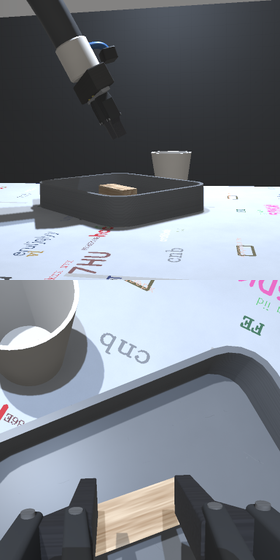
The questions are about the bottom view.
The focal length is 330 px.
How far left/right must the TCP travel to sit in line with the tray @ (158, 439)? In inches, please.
right: 1.2 inches

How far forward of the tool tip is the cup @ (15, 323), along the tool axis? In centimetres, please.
16.3 centimetres

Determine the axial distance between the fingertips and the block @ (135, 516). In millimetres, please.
80 millimetres

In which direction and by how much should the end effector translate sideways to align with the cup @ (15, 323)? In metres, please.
left: 0.094 metres

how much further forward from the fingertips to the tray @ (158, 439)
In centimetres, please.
13.6 centimetres

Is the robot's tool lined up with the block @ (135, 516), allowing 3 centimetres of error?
nope

